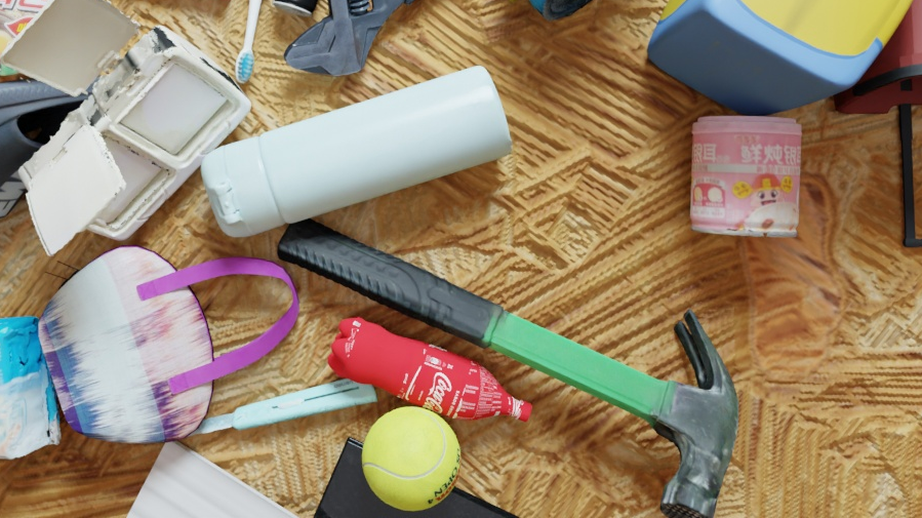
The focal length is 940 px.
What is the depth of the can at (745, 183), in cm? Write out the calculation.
Edge pixels: (745, 116), (745, 236)
Actual size across the view ≈ 7.9 cm
Size in the image = 236 - 116 = 120 px
Depth = focal length * actual size / size in the image = 940 * 7.9 / 120 = 61.9 cm
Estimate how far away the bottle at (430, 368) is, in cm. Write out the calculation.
Edge pixels: (333, 341), (529, 415)
Actual size across the view ≈ 14.4 cm
Size in the image = sqrt((529 - 333)^2 + (415 - 341)^2) = 210 px
Depth = focal length * actual size / size in the image = 940 * 14.4 / 210 = 64.5 cm
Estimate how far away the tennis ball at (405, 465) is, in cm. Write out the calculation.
Edge pixels: (411, 406), (411, 511)
Actual size across the view ≈ 6.9 cm
Size in the image = 511 - 406 = 105 px
Depth = focal length * actual size / size in the image = 940 * 6.9 / 105 = 61.8 cm
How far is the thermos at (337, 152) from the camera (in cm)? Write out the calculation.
Edge pixels: (209, 201), (503, 106)
Actual size across the view ≈ 21.0 cm
Size in the image = sqrt((503 - 209)^2 + (201 - 106)^2) = 309 px
Depth = focal length * actual size / size in the image = 940 * 21.0 / 309 = 63.9 cm
